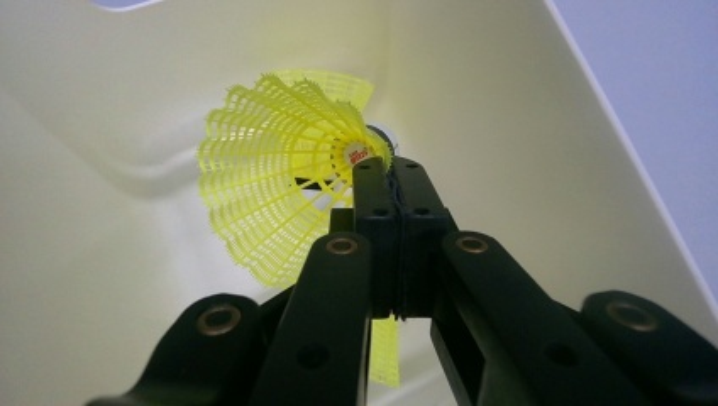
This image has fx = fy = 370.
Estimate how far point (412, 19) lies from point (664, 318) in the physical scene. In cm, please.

15.9 cm

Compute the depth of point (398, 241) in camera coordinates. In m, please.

0.089 m

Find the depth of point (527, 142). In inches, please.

5.5 in

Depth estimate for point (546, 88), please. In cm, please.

12.0 cm

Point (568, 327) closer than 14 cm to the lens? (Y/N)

Y

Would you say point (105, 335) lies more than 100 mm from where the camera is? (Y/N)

Y

